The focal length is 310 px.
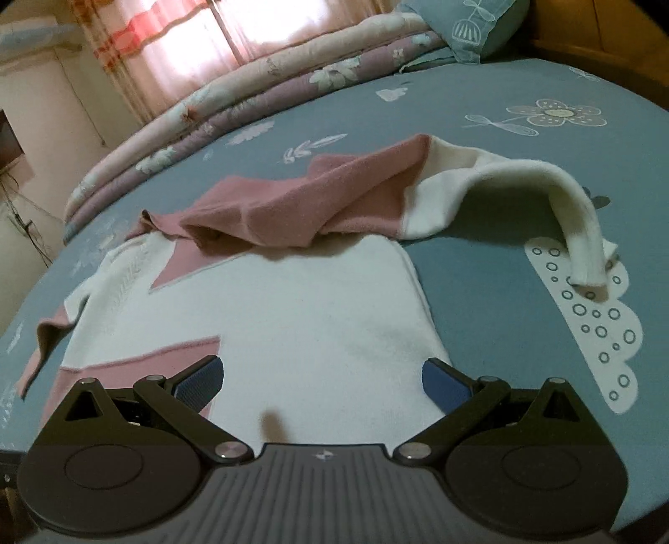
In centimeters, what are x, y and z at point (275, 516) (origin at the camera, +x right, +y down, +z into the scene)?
(-0.8, 3.7, 3.9)

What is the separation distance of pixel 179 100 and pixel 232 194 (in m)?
2.428

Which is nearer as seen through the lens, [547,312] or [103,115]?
[547,312]

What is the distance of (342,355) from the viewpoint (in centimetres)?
17.6

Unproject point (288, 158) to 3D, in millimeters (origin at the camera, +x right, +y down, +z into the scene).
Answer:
(-60, -207, 467)

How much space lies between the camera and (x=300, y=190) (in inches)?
8.92

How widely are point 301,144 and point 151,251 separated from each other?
0.303 metres

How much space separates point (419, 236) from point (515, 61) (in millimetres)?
786

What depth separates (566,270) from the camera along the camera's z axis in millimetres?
155

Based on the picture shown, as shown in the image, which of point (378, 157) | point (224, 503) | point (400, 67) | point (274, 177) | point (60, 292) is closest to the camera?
point (224, 503)

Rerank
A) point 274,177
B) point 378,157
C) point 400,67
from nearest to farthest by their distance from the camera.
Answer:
point 378,157 < point 274,177 < point 400,67

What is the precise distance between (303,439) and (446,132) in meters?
0.383

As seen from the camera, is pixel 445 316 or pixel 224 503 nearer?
pixel 224 503

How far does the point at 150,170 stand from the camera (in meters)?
0.971

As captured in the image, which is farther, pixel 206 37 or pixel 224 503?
pixel 206 37

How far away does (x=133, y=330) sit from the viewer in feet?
0.926

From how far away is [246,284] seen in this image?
26.0cm

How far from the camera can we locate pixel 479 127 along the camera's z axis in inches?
12.92

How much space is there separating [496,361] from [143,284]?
38.6 cm

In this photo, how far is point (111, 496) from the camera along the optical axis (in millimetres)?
35

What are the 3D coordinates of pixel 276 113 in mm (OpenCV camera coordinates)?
(-156, -549, 863)

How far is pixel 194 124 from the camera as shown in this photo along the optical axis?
906 millimetres

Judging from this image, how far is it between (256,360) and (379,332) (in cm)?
8.3
